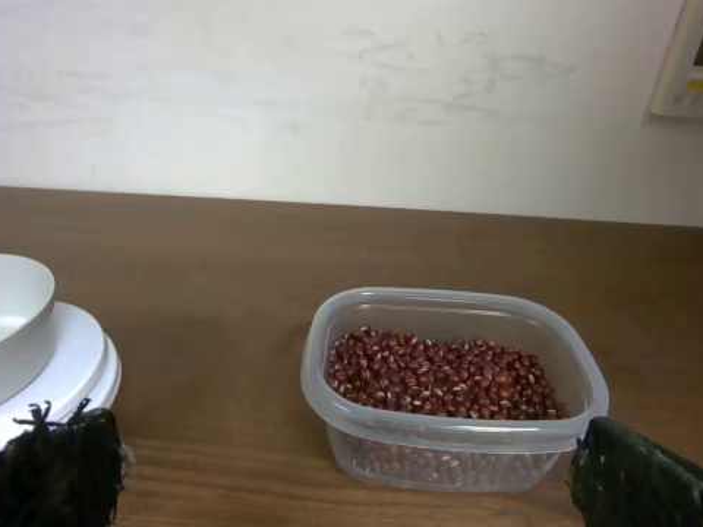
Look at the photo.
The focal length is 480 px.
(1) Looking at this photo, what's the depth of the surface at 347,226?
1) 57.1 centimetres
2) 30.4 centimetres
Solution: 1) 57.1 centimetres
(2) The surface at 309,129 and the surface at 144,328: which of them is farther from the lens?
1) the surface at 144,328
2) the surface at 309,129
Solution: 2) the surface at 309,129
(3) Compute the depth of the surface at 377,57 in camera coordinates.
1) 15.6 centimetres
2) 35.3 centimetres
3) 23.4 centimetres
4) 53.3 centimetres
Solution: 4) 53.3 centimetres
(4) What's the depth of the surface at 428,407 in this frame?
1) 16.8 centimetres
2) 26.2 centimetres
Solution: 2) 26.2 centimetres
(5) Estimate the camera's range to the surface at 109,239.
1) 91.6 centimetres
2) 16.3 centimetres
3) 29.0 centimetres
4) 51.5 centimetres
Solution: 4) 51.5 centimetres
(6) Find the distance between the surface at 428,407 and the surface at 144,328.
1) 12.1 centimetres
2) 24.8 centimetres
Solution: 2) 24.8 centimetres
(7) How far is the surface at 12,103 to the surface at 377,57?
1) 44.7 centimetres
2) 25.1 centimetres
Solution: 1) 44.7 centimetres
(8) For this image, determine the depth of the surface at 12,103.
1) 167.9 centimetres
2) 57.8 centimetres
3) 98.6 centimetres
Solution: 2) 57.8 centimetres
